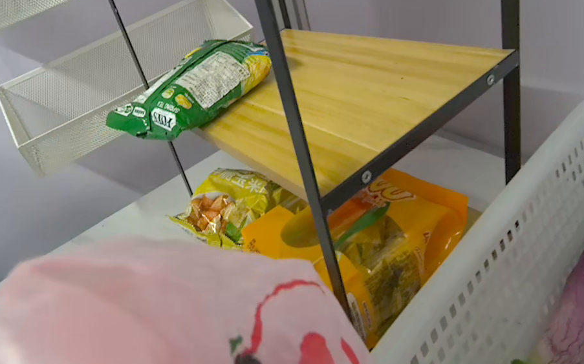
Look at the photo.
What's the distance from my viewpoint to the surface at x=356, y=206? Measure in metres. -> Somewhere near 0.40m.
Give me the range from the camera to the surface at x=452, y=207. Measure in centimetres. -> 39cm from the camera.
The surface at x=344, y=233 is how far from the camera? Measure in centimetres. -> Around 39cm.
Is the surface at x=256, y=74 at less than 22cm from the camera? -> No
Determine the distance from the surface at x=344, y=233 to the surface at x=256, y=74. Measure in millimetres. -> That's roughly 158mm.
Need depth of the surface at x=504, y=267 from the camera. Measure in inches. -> The surface at x=504, y=267 sits about 13in away.
